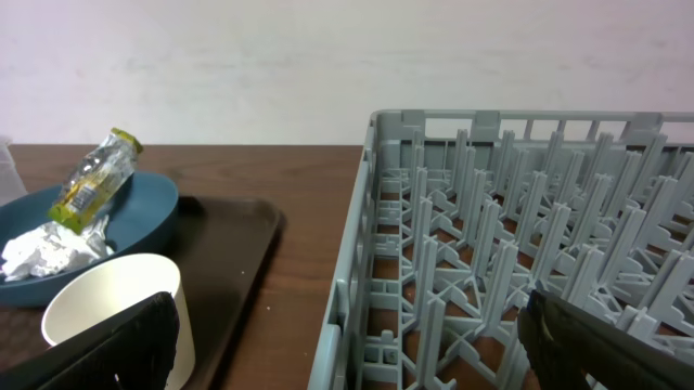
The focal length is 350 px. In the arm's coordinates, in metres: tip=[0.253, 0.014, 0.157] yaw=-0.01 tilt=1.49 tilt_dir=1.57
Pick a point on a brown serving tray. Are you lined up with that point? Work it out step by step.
Brown serving tray: pixel (220, 248)
Going straight down, the gripper lands: below the image
Error right in the image ≈ -0.144 m
Error up in the image ≈ 0.236 m
Image right, in the arm's axes = (cos(yaw), sin(yaw)) = (cos(-0.01), sin(-0.01)) = (1.000, -0.010)
Image up, in the arm's axes = (-sin(yaw), cos(yaw)) = (0.010, 1.000)
Move = error right × image right + error up × image up = -0.144 × (1.000, -0.010) + 0.236 × (0.010, 1.000) = (-0.142, 0.237) m
Target = tip + move = (0.253, 0.014) + (-0.142, 0.237) = (0.111, 0.251) m
Distance to move = √((-0.142)² + 0.237²) = 0.276 m
Lined up (within 0.02 m)? 0.276 ≥ 0.02, so no
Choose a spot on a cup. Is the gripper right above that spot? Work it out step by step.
Cup: pixel (136, 275)
Going straight down, the gripper lands: below the image
Error right in the image ≈ -0.150 m
Error up in the image ≈ 0.117 m
Image right, in the arm's axes = (cos(yaw), sin(yaw)) = (cos(-0.01), sin(-0.01)) = (1.000, -0.010)
Image up, in the arm's axes = (-sin(yaw), cos(yaw)) = (0.010, 1.000)
Move = error right × image right + error up × image up = -0.150 × (1.000, -0.010) + 0.117 × (0.010, 1.000) = (-0.149, 0.119) m
Target = tip + move = (0.253, 0.014) + (-0.149, 0.119) = (0.104, 0.133) m
Distance to move = √((-0.149)² + 0.119²) = 0.191 m
Lined up (within 0.02 m)? 0.191 ≥ 0.02, so no
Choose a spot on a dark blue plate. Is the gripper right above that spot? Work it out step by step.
Dark blue plate: pixel (143, 211)
Going straight down, the gripper lands: below the image
Error right in the image ≈ -0.256 m
Error up in the image ≈ 0.294 m
Image right, in the arm's axes = (cos(yaw), sin(yaw)) = (cos(-0.01), sin(-0.01)) = (1.000, -0.010)
Image up, in the arm's axes = (-sin(yaw), cos(yaw)) = (0.010, 1.000)
Move = error right × image right + error up × image up = -0.256 × (1.000, -0.010) + 0.294 × (0.010, 1.000) = (-0.253, 0.297) m
Target = tip + move = (0.253, 0.014) + (-0.253, 0.297) = (0.000, 0.311) m
Distance to move = √((-0.253)² + 0.297²) = 0.390 m
Lined up (within 0.02 m)? 0.390 ≥ 0.02, so no
